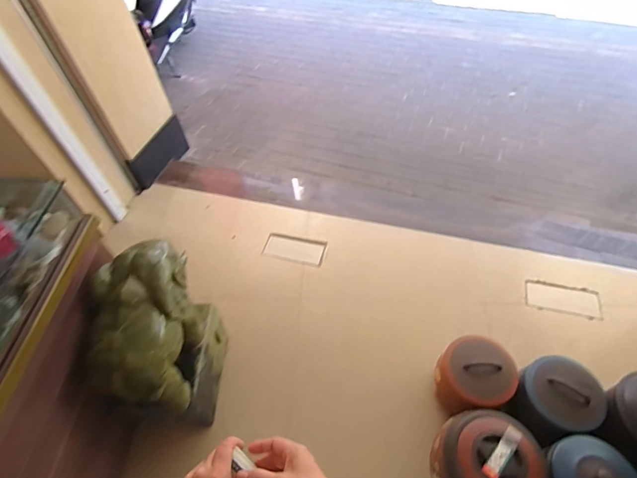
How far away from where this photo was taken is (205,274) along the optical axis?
6.130ft

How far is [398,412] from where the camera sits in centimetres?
159.4

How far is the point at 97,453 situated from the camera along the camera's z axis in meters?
1.185

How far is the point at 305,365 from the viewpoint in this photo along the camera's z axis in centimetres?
159.7

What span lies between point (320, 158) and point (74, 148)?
1362mm

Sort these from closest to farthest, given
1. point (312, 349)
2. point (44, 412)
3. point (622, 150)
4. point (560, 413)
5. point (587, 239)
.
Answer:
point (44, 412) → point (560, 413) → point (312, 349) → point (587, 239) → point (622, 150)

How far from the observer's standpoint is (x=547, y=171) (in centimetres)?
220.6

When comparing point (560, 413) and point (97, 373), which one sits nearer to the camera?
point (97, 373)

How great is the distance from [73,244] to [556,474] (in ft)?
4.926

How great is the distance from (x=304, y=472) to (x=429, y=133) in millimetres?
2404

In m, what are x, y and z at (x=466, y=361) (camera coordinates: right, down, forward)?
(0.489, 0.404, 1.261)

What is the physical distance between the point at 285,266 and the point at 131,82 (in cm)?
120.5

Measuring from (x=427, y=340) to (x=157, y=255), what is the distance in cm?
117.3

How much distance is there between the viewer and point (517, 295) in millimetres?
1675

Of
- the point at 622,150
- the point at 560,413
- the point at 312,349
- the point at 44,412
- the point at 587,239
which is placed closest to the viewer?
the point at 44,412

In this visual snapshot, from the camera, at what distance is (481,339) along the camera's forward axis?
1.271 metres

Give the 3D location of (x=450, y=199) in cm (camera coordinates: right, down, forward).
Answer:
(74.7, -22.0, 215.8)

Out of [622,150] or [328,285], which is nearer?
[328,285]

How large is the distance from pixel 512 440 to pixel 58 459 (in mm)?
1244

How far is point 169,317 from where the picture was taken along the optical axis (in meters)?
1.136

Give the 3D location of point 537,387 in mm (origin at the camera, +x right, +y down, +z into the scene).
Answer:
(707, 478, 1233)

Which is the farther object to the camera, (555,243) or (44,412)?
(555,243)

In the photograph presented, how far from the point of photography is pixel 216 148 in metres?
2.553
